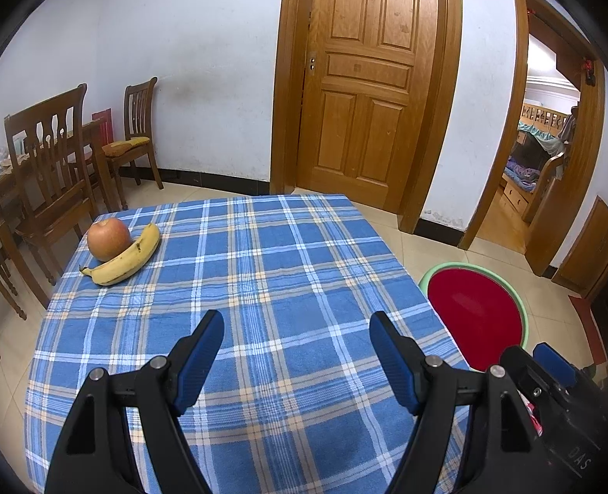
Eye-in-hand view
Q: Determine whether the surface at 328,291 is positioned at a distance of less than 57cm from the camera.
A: Yes.
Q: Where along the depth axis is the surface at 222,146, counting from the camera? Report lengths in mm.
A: 1446
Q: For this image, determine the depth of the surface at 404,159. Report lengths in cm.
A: 137.1
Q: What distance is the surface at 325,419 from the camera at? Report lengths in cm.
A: 17.1
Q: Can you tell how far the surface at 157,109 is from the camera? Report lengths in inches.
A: 52.7
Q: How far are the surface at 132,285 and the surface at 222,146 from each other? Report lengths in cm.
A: 143.1
